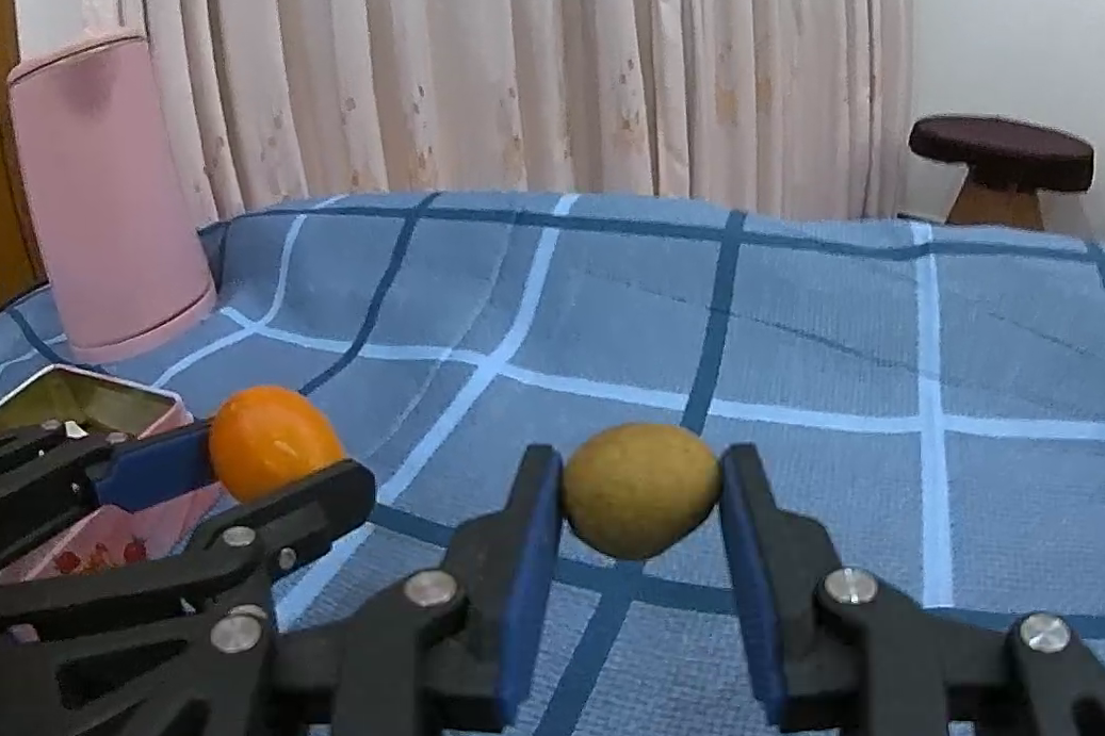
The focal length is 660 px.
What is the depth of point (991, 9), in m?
1.961
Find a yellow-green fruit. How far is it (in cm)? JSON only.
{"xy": [639, 483], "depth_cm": 10.9}
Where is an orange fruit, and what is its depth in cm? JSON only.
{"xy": [272, 439], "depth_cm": 14.4}
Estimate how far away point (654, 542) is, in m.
0.111
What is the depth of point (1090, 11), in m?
1.691
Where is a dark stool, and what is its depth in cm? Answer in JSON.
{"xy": [1012, 160], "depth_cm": 163.8}
